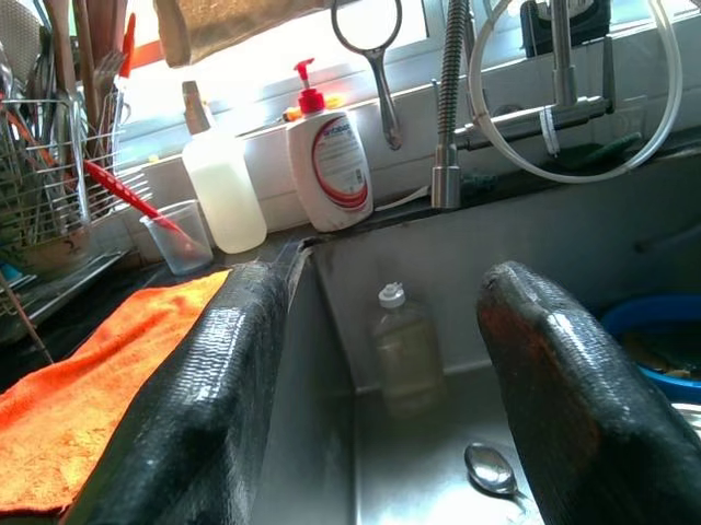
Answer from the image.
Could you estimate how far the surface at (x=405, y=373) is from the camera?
About 51.2 cm

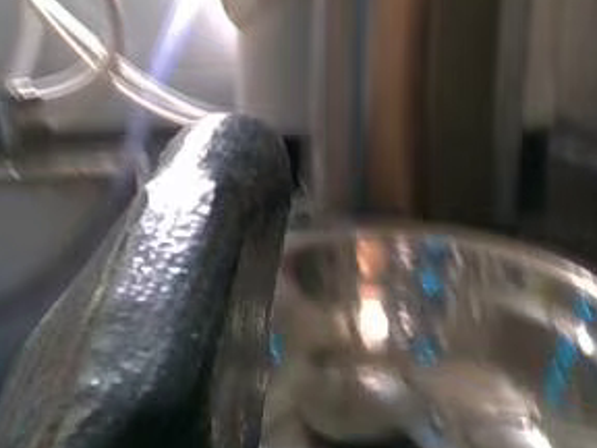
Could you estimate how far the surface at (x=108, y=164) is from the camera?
About 56.6 cm

